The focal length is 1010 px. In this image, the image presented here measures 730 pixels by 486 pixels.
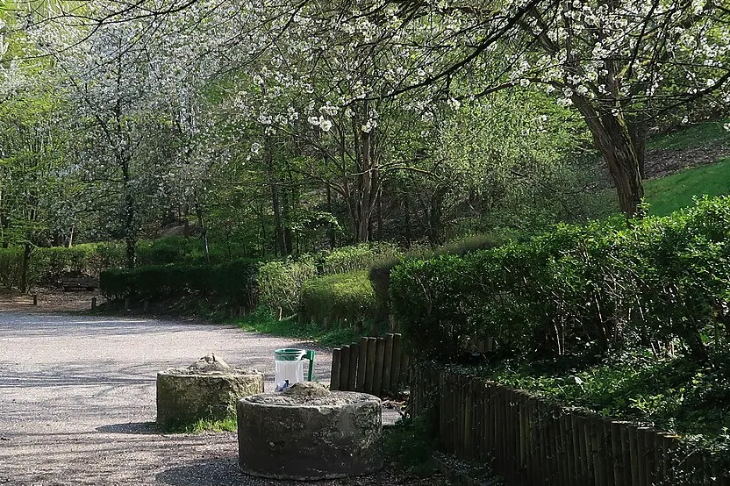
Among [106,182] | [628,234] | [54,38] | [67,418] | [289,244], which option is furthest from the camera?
[106,182]

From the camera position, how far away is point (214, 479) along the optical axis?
8286 millimetres

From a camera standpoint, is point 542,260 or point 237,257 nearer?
point 542,260

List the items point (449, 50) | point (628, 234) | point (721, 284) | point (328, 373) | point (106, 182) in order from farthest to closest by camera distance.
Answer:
point (106, 182) > point (328, 373) > point (449, 50) > point (628, 234) > point (721, 284)

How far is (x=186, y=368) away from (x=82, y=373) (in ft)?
20.7

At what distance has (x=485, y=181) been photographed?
25.7 metres

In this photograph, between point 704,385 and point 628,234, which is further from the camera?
point 628,234

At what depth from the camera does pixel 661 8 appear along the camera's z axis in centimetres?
1174

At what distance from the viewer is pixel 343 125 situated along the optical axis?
26977mm

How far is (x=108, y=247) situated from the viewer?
39885mm

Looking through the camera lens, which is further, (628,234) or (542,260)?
(542,260)

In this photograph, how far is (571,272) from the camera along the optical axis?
7.59 metres

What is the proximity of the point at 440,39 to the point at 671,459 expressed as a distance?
850 cm

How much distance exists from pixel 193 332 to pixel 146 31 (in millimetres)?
18468

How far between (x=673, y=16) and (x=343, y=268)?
17.0 m

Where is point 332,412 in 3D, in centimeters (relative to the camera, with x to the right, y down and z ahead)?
(-28, 139, 826)

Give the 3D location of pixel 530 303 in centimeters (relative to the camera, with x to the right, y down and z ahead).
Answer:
(128, 48, 827)

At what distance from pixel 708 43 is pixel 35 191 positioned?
2997 cm

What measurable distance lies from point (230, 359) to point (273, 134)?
12.2 meters

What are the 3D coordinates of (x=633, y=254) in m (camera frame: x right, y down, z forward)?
(1.66, 0.08, 6.65)

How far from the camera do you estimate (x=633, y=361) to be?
7026mm

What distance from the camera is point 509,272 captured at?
857 centimetres

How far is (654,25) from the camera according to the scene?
1134cm
